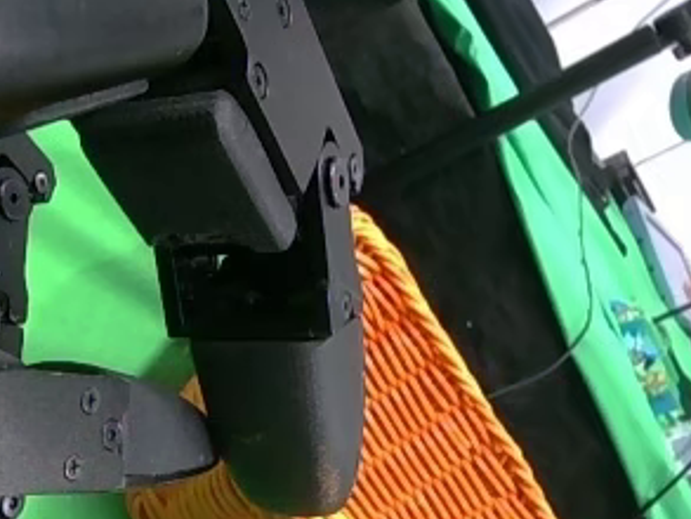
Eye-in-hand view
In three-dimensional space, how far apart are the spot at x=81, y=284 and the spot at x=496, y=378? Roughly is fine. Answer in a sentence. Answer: The distance of the spot at x=81, y=284 from the spot at x=496, y=378 is about 0.60 m.
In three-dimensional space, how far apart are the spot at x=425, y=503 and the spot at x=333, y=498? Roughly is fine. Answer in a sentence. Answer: The distance of the spot at x=425, y=503 from the spot at x=333, y=498 is about 0.32 m.
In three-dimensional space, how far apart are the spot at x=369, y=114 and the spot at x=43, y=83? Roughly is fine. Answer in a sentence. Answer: The distance of the spot at x=369, y=114 from the spot at x=43, y=83 is about 0.78 m.
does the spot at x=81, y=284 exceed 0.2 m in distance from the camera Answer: yep
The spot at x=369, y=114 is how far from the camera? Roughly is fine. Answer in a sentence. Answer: The distance between the camera and the spot at x=369, y=114 comes out to 0.84 m.
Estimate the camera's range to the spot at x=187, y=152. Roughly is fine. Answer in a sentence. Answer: From the lens, the spot at x=187, y=152 is about 0.11 m away.
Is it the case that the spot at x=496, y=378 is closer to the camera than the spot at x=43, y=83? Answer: nope
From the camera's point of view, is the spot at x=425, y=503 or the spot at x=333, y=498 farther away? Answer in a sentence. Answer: When the spot at x=333, y=498 and the spot at x=425, y=503 are compared by camera distance, the farther is the spot at x=425, y=503.
